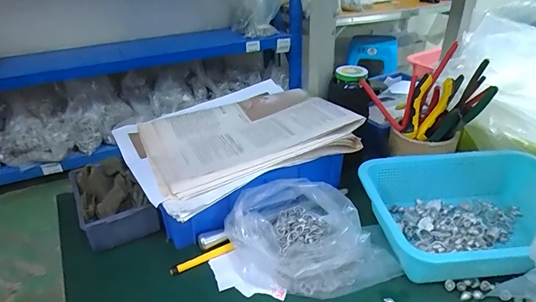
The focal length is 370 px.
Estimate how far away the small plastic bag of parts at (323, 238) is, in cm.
46.0
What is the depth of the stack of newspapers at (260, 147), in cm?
55.3
